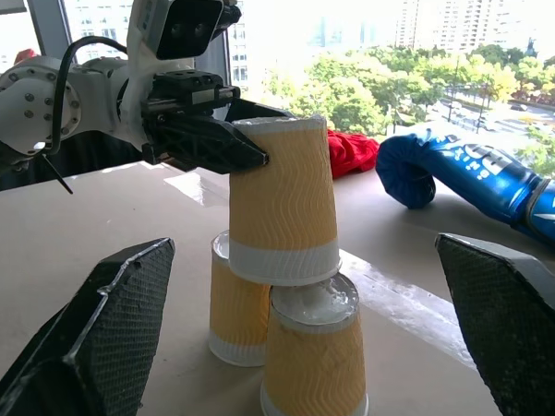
the spot at [401, 233] depth:
44.8 cm
depth to the pyramid located at [284, 300]:
20.5 cm
measured depth of the spot at [158, 273]:
8.9 cm
depth to the spot at [354, 185]:
60.4 cm
depth order the spot at [349, 324] vs the spot at [223, 337] - farther:
The spot at [223, 337]
